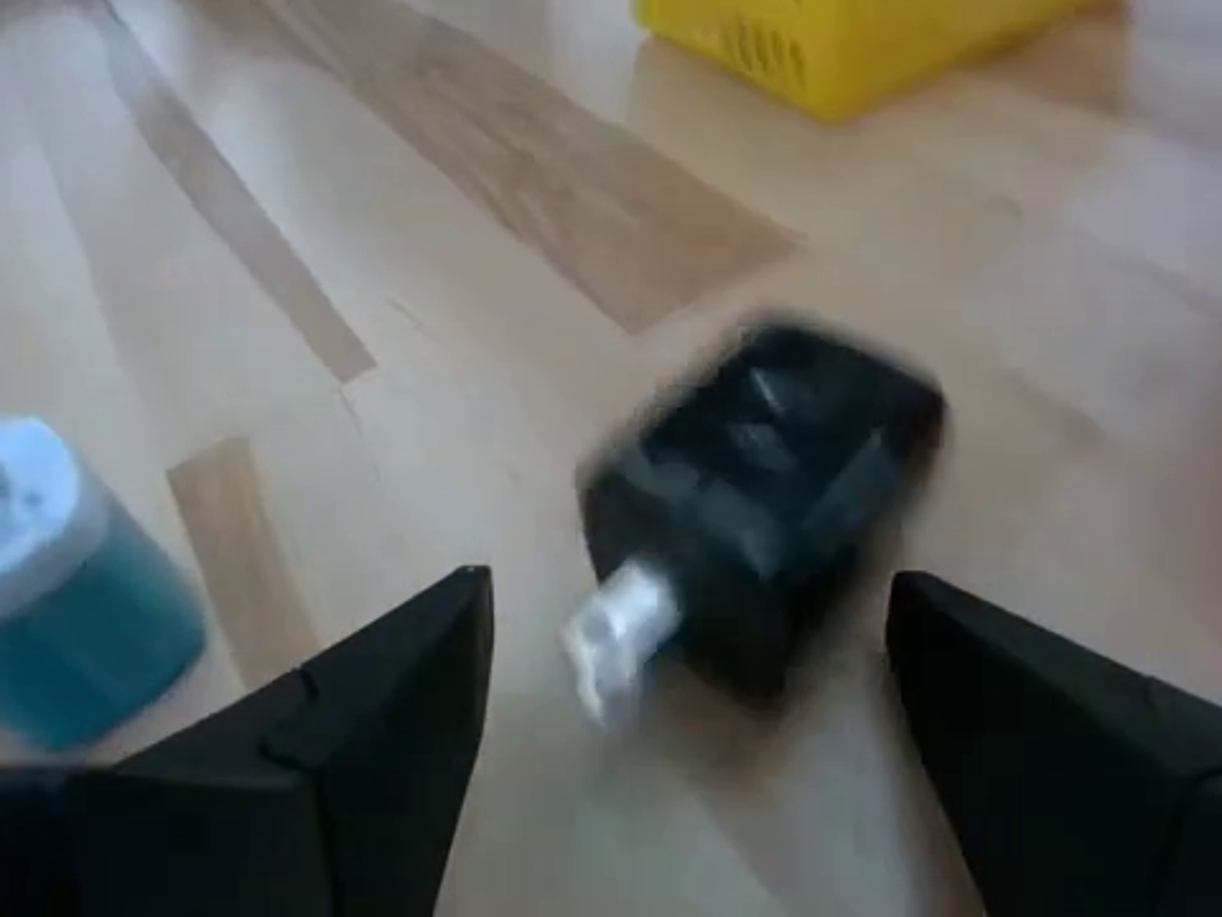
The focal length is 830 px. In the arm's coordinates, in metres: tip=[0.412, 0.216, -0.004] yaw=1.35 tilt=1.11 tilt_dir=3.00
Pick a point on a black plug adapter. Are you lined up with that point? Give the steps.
Black plug adapter: at (757, 497)
Going straight down, the gripper lands at: (695, 604)
Error right in the picture ≈ 0.009 m
Error up in the picture ≈ -0.002 m
Picture right, in the arm's axes = (cos(yaw), sin(yaw)) = (cos(1.35), sin(1.35)) = (0.219, 0.976)
Picture up, in the arm's axes = (-sin(yaw), cos(yaw)) = (-0.976, 0.219)
Move = error right × picture right + error up × picture up = 0.009 × (0.219, 0.976) + (-0.002) × (-0.976, 0.219) = (0.004, 0.008) m
Target = tip + move = (0.412, 0.216) + (0.004, 0.008) = (0.416, 0.224) m
Distance to move = √(0.004² + 0.008²) = 0.009 m
Lined up (within 0.02 m)? 0.009 < 0.02, so yes
